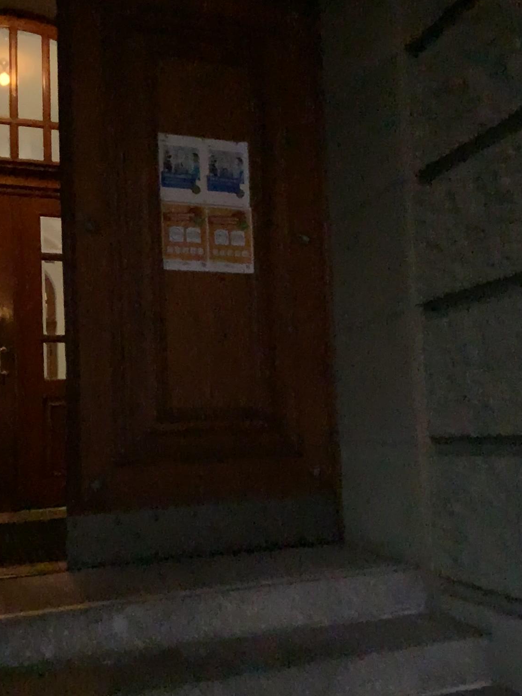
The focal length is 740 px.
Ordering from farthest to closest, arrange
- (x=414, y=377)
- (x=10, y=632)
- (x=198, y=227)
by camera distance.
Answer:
1. (x=198, y=227)
2. (x=414, y=377)
3. (x=10, y=632)

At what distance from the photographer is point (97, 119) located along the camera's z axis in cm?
318

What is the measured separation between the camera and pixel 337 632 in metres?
2.35

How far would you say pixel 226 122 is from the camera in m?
3.40

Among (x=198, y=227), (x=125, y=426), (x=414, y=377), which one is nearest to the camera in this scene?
(x=414, y=377)

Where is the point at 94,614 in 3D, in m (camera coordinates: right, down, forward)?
(-0.53, 0.84, 2.29)

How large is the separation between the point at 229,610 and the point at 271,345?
50.8 inches

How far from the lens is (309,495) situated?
3332 millimetres

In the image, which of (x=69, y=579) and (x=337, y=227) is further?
(x=337, y=227)

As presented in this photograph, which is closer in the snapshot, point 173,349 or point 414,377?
point 414,377

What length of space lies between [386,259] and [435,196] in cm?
36

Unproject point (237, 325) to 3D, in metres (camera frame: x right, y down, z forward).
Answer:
(-0.11, -0.10, 3.29)

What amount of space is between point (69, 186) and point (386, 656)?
7.26ft

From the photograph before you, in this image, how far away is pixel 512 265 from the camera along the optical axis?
2.37 m

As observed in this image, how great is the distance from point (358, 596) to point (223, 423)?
3.22 ft

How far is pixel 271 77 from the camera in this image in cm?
352

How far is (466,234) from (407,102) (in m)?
0.68

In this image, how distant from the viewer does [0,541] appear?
3968 millimetres

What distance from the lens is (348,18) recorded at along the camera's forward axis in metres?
3.23

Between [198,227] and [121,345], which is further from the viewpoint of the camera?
[198,227]

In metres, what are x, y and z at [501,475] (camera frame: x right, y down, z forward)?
(0.78, 0.41, 2.40)

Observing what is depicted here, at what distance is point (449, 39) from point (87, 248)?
5.31 ft

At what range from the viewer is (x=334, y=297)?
11.1ft
